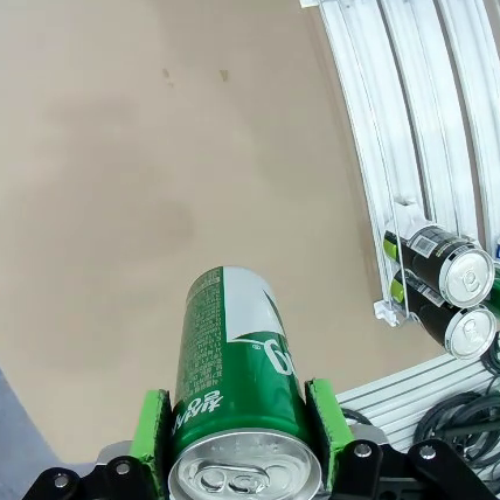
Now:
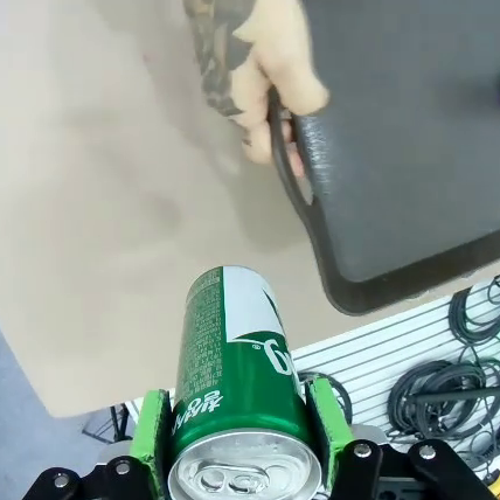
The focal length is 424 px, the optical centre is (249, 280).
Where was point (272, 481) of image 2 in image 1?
moved
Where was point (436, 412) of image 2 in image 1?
[462, 444]
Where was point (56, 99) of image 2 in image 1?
[60, 118]
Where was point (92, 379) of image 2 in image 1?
[106, 427]
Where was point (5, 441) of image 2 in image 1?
[9, 454]
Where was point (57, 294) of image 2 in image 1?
[65, 340]
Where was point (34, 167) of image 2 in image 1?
[35, 197]
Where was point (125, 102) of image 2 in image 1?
[141, 122]
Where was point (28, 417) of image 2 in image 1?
[33, 431]
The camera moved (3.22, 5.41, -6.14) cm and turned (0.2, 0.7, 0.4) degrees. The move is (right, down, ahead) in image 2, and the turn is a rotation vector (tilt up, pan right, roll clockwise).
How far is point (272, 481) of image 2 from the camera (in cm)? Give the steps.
In image 1: it moved, so can't triangulate
Estimated depth ≈ 12.0 cm
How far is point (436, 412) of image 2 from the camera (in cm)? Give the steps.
In image 1: (462, 444)
Lens distortion: too large to triangulate
Estimated depth ≈ 83.7 cm
